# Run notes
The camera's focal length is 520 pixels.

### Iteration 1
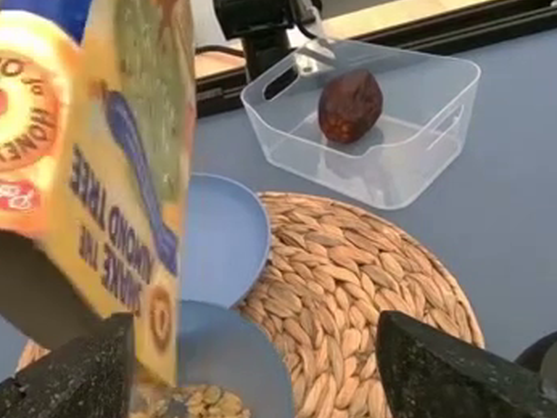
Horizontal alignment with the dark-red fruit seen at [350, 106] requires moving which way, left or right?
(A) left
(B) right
B

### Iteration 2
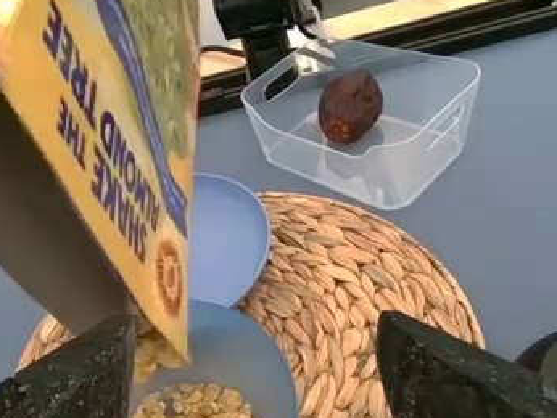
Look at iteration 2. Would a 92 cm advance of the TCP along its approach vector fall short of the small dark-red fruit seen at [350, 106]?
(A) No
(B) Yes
A
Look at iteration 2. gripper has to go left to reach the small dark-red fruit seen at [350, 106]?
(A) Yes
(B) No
B
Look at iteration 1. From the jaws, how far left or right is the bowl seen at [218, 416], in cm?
left: 0.2 cm
